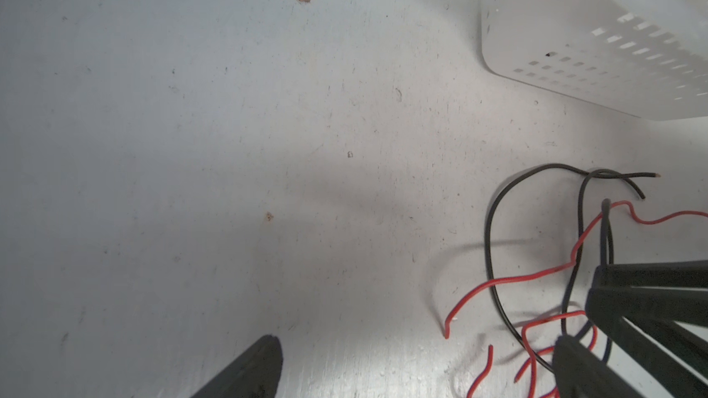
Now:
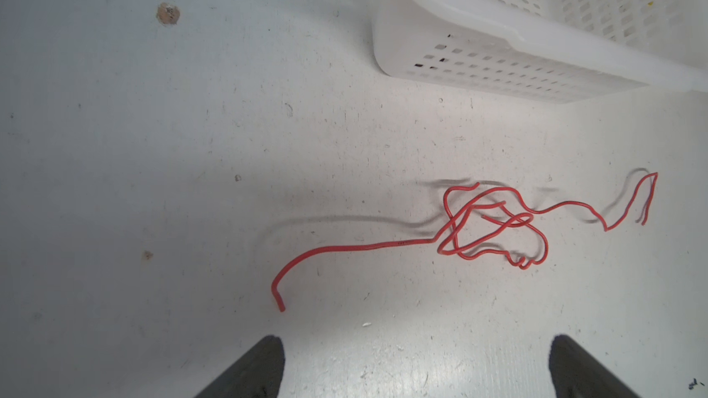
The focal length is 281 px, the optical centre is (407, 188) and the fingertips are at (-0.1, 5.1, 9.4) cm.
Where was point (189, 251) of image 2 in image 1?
[303, 219]
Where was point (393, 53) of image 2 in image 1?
[504, 50]
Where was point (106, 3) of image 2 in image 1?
out of view
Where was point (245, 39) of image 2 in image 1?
[365, 23]
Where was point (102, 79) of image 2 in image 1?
[247, 47]
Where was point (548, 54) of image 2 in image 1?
out of view
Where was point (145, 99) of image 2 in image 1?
[279, 69]
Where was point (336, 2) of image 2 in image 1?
out of view
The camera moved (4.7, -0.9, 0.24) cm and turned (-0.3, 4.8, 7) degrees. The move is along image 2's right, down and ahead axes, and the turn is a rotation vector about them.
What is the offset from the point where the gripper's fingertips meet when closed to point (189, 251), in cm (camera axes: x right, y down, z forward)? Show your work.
Match in image 1: (303, 219)
Lens distortion: small
With the camera's turn undone = (303, 219) rotated by (0.3, -4.8, -7) degrees = (280, 233)
Disparity in x = 280 - 189 = 91 px
Pixels from centre = 280 - 407 = -127 px
Depth = (focal length · move right - pixels from centre · move ahead) / disparity = (281 · 4.7 - (-127) · 0.24) / 91 = (1320.7 - (-30.48)) / 91 = 1351.18 / 91 = 14.8 cm
Right of the camera ≈ -11.6 cm
Down from the camera ≈ 3.1 cm
From the fingertips = (right, down, depth) - fingertips = (-11.6, 3.1, 14.8) - (-0.1, 5.1, 9.4) = (-11.5, -2.0, 5.4) cm
Would closing now pinch that exact spot? no
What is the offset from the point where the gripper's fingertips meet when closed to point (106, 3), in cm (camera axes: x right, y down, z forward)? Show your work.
Match in image 1: out of view, so can't triangulate
Depth ≈ 14.8 cm
Right of the camera ≈ -15.9 cm
Down from the camera ≈ -9.2 cm
From the fingertips = (right, down, depth) - fingertips = (-15.9, -9.2, 14.8) - (-0.1, 5.1, 9.4) = (-15.8, -14.3, 5.4) cm
Would closing now pinch that exact spot? no
